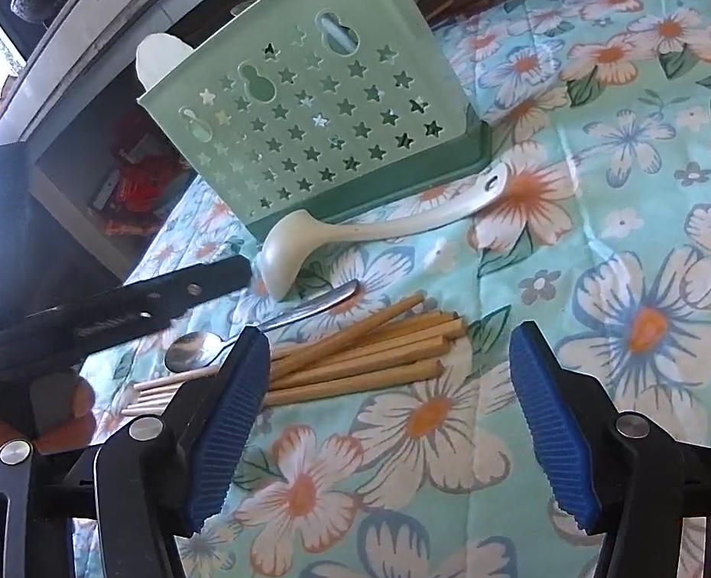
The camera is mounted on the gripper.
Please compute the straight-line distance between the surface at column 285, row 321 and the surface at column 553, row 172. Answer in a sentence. It's about 0.160m.
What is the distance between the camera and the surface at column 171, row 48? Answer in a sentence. Its depth is about 0.289m.
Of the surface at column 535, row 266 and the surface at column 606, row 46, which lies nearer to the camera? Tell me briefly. The surface at column 535, row 266, it seems.
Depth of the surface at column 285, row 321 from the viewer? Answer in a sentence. The depth is 0.258m.
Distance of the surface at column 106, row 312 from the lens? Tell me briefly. Depth: 0.171m.
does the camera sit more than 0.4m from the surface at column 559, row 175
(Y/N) N.
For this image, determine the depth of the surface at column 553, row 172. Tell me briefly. Maybe 0.207m.
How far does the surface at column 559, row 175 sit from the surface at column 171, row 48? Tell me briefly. roughly 0.274m
